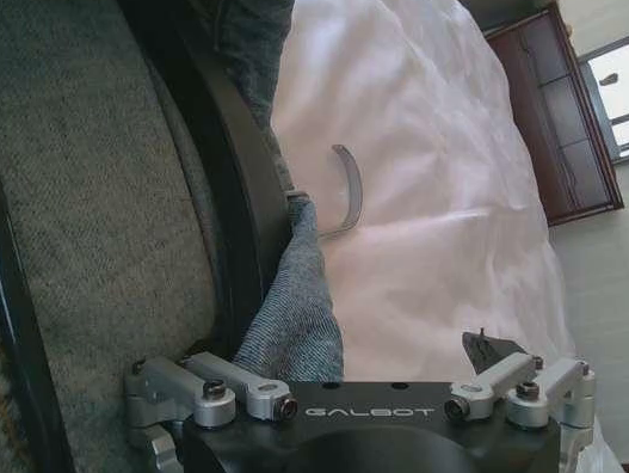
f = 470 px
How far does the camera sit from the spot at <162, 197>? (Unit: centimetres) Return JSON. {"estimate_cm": 16.5}
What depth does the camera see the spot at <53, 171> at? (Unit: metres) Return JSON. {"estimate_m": 0.135}
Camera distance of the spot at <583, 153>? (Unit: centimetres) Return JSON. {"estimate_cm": 226.2}
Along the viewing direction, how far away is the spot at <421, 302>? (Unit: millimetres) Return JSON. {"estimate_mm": 323}
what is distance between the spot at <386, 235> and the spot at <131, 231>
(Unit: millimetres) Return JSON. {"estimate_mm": 193}
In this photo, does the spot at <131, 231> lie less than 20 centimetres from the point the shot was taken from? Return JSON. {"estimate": true}
